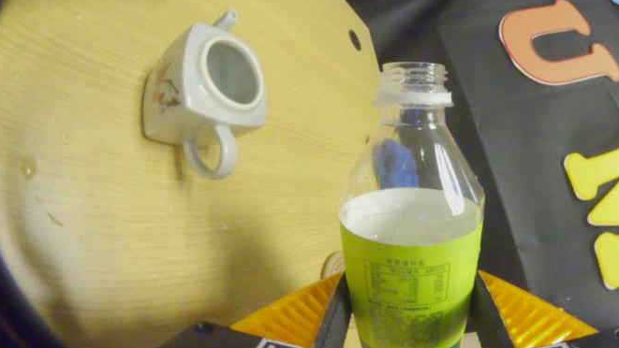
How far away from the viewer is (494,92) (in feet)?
1.896

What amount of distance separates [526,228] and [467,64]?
1.593 feet

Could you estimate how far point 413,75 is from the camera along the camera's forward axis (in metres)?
0.103

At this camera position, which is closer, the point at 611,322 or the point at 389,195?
the point at 389,195

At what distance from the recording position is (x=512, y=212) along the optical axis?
50.7 cm

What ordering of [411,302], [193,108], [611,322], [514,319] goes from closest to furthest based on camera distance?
[514,319]
[411,302]
[193,108]
[611,322]

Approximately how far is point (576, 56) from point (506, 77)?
223mm

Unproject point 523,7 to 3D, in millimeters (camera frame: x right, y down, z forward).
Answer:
(569, -555, 565)

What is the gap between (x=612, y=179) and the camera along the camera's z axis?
387mm

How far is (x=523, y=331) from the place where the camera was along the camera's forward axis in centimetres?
7.0

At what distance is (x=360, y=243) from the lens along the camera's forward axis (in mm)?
110

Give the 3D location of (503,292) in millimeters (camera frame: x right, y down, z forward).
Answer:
(78, 63, 101)

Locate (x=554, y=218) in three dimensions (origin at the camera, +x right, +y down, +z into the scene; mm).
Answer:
(484, 122, 453)

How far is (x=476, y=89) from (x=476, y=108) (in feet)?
0.193

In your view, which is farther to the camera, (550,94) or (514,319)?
(550,94)

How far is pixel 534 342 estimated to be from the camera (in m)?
0.062

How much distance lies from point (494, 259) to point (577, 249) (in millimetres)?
184

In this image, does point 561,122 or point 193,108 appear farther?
point 561,122

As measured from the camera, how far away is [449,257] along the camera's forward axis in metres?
0.098

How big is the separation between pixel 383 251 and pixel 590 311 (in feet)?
2.146

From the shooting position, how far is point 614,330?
0.044m

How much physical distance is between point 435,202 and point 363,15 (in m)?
0.968

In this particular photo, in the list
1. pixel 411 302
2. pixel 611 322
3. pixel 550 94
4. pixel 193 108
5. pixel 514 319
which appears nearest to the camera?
pixel 514 319
